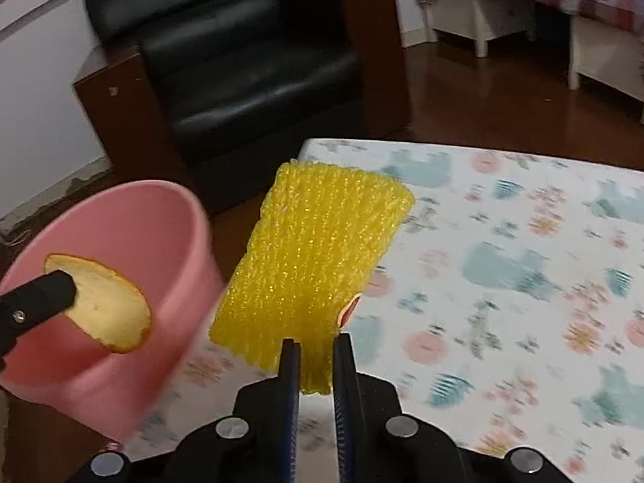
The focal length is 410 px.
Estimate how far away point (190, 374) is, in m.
0.233
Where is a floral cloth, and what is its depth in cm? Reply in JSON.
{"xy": [641, 329], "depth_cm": 18.5}
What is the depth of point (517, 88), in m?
1.410
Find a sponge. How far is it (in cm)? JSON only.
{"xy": [328, 221], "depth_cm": 14.0}
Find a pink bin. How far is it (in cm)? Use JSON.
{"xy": [148, 230], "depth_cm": 38.6}
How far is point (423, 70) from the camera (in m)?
1.680
